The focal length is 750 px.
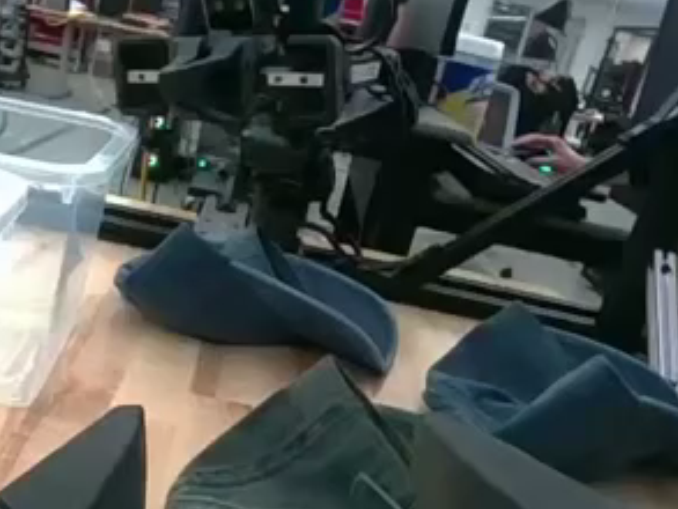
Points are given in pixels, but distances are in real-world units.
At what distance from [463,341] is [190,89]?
0.27m

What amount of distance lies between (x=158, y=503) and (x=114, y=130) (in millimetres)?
260

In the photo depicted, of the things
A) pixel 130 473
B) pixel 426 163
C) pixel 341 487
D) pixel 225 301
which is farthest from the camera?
pixel 426 163

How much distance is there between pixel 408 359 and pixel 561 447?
0.17 meters

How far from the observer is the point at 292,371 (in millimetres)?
528

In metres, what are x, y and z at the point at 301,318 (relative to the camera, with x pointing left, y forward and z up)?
(0.027, 0.524, -0.045)

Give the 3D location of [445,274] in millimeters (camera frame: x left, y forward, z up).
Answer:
(-99, 750, -20)

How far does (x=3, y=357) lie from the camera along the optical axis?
379 millimetres

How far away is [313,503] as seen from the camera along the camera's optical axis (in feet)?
1.16

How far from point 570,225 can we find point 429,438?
0.77 m

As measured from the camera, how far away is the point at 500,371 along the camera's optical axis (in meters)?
0.52

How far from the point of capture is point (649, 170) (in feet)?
2.31

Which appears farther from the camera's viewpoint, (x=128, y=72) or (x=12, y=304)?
(x=128, y=72)

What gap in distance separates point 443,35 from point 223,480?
712mm

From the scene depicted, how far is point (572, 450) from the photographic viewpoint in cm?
42.8

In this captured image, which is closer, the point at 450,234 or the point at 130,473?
the point at 130,473

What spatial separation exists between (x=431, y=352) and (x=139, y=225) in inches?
11.64

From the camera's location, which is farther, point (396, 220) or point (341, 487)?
point (396, 220)

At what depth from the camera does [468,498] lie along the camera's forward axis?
9.0 cm

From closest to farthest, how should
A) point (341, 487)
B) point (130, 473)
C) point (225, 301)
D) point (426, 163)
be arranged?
point (130, 473), point (341, 487), point (225, 301), point (426, 163)

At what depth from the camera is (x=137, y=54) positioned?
569 mm

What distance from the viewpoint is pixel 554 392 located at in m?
0.42

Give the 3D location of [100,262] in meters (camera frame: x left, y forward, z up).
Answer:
(0.204, 0.619, -0.006)
